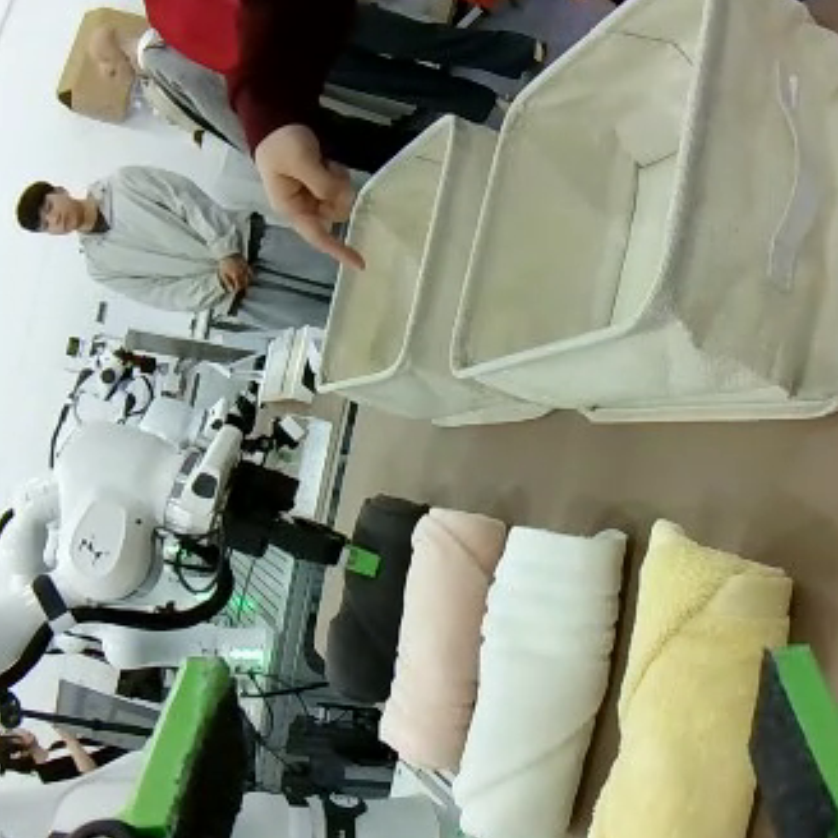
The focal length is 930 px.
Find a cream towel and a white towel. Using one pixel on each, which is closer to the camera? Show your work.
Cream towel: at (453, 545), depth ≈ 72.7 cm
White towel: at (555, 594), depth ≈ 57.3 cm
Depths: 57.3 < 72.7
Closer: white towel
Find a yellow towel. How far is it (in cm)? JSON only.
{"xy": [675, 800], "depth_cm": 42.2}
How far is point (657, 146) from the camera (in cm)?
65.7
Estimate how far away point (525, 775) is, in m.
0.56
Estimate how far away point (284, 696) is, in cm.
204.5
